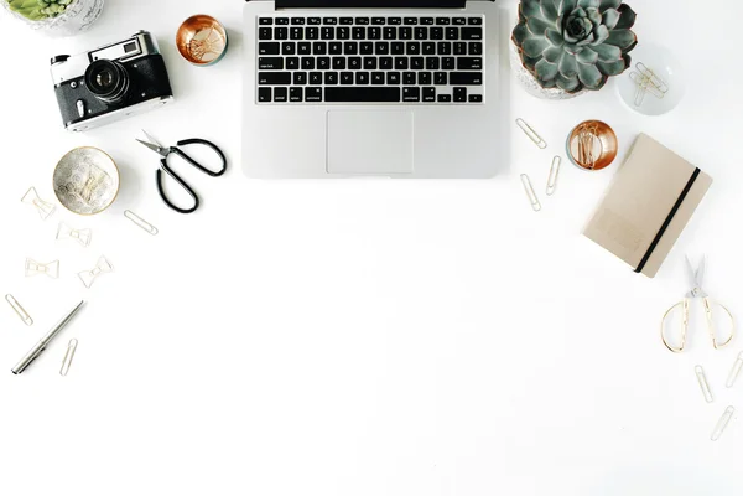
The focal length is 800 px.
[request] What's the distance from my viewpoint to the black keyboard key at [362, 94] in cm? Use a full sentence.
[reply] The distance from the camera to the black keyboard key at [362, 94] is 95.3 cm.
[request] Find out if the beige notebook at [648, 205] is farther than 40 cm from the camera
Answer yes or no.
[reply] yes
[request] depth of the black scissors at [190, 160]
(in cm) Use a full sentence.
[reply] Seen from the camera, the black scissors at [190, 160] lie at a depth of 96.4 cm.
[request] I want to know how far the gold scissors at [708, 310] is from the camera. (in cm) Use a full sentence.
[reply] The depth at the gold scissors at [708, 310] is 96.8 cm.
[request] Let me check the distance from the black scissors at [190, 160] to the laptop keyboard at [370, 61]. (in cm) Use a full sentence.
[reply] Measured point to point, the black scissors at [190, 160] and the laptop keyboard at [370, 61] are 24.8 cm apart.
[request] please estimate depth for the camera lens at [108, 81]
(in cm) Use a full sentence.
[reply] The distance between the camera and the camera lens at [108, 81] comes out to 93.8 cm.
